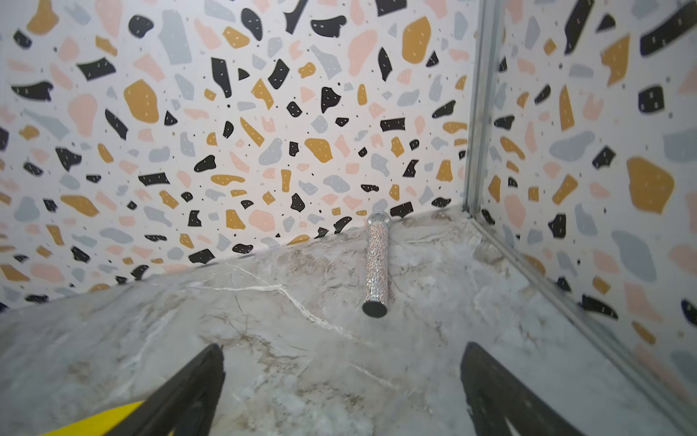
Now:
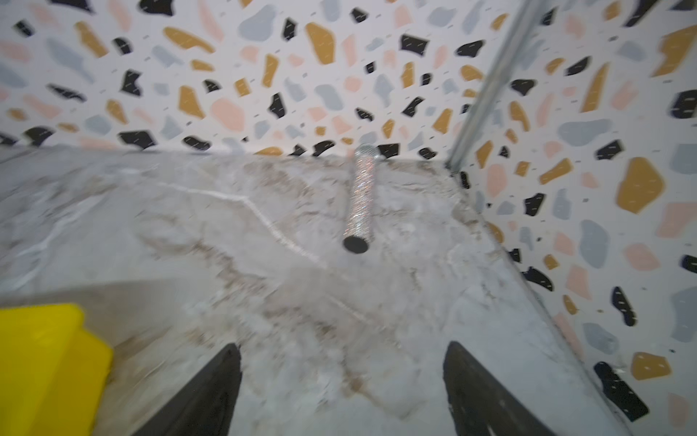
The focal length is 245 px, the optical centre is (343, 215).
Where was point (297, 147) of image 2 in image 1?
[320, 230]
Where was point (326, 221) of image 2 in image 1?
[349, 292]
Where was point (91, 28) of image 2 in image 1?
[167, 193]
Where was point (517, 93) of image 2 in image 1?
[502, 129]
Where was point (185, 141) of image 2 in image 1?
[234, 249]
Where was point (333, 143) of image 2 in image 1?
[350, 218]
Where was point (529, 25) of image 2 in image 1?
[488, 75]
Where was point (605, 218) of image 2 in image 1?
[632, 224]
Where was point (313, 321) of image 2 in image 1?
[341, 394]
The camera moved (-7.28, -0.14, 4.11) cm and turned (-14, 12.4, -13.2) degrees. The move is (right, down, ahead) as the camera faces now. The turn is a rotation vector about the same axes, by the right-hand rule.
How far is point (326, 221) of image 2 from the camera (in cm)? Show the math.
Same point in image 1: (349, 292)
Lens distortion: small
Without the rotation = (349, 292) rotated by (14, -12.4, 13.2) degrees = (286, 224)
Parallax in x = 286 - 326 = -40 px
Pixels from centre = 286 - 343 = -57 px
Depth = (focal length × move right - pixels from centre × move ahead) / parallax = (245 × (-7.28) - (-57) × 4.11) / (-40) = (-1783.6 - (-234.27)) / (-40) = -1549.33 / (-40) = 38.7 cm
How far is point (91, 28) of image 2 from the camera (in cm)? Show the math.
Same point in image 1: (167, 193)
Lens distortion: small, but non-square pixels can throw off triangulation
Depth ≈ 34.7 cm
